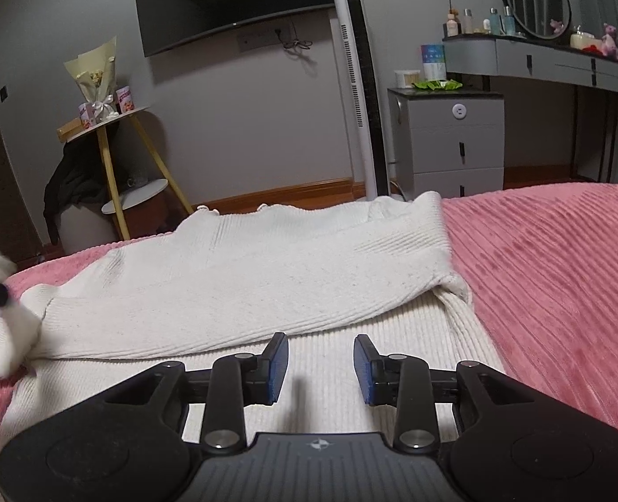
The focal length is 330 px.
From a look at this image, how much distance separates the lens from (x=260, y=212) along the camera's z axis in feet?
1.247

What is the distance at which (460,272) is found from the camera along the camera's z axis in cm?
23.5

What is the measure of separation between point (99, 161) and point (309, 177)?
45.25 inches

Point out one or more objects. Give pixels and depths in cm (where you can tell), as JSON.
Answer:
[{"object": "white ribbed knit sweater", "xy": [248, 284], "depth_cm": 26.3}, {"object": "grey drawer cabinet", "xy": [452, 142], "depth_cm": 110.4}, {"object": "sleeve", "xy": [0, 346]}, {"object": "pink bedspread", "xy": [559, 275], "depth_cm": 20.1}, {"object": "tower fan", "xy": [359, 98], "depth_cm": 121.2}, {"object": "dressing table", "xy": [537, 58], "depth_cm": 87.8}]

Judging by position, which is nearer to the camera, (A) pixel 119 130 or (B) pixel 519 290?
(B) pixel 519 290

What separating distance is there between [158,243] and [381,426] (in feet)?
1.065

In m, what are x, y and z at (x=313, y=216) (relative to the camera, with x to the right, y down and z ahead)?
(0.004, -0.037, 0.349)

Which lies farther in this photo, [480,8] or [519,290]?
[480,8]

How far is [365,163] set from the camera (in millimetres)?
1383

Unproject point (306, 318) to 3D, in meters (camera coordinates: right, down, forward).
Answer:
(-0.002, 0.045, 0.217)

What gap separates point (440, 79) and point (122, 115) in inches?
55.41

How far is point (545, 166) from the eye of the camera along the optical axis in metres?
1.480

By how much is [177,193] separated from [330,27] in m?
1.145

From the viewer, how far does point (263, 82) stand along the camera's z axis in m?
1.462

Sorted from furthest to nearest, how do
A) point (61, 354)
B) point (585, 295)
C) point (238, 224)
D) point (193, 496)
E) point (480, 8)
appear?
point (480, 8), point (238, 224), point (61, 354), point (585, 295), point (193, 496)

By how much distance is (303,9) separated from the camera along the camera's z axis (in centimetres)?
117.6

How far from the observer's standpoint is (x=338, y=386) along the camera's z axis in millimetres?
169

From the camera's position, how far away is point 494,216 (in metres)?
0.297
